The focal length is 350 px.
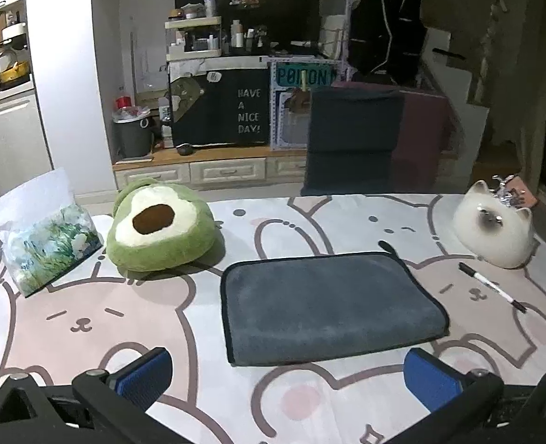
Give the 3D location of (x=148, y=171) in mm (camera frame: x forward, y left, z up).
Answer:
(2190, 811, 340)

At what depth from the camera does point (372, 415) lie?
1.137 feet

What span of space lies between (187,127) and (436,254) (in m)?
1.919

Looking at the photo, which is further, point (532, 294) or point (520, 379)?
point (532, 294)

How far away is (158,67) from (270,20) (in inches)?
33.29

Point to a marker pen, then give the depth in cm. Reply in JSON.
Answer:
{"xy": [491, 285], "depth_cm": 52.1}

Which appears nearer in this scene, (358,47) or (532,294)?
(532,294)

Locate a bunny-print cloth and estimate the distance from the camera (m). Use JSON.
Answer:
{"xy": [100, 326], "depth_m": 0.448}

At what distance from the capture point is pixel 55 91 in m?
1.768

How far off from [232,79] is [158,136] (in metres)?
0.664

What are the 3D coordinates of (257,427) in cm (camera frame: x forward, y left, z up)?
(33.6, 1.8, -22.2)

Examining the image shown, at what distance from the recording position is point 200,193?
2.293 m

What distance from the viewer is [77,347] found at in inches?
16.30

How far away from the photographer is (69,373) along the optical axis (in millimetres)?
377

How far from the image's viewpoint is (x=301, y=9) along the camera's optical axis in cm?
211.2

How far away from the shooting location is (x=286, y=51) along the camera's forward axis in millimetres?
2208

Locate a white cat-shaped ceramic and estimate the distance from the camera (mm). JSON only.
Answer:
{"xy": [493, 226], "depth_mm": 556}

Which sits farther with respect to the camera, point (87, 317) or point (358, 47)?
point (358, 47)

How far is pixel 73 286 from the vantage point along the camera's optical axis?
0.512 metres

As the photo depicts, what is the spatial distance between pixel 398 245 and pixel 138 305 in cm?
45.8

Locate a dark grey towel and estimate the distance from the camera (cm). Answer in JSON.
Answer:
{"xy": [327, 307], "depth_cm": 47.6}

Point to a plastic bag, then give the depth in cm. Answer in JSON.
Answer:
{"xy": [44, 235], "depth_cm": 51.0}

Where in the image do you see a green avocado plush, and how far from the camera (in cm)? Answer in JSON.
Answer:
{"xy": [159, 231], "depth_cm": 50.5}
